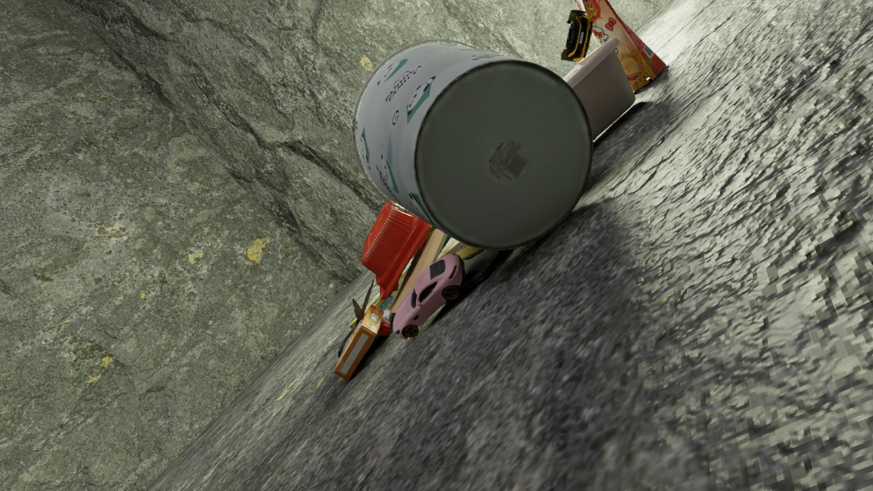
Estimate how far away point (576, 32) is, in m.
0.938
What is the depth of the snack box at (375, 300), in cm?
114.7
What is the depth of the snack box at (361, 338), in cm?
89.0
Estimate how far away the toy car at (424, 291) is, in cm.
71.9
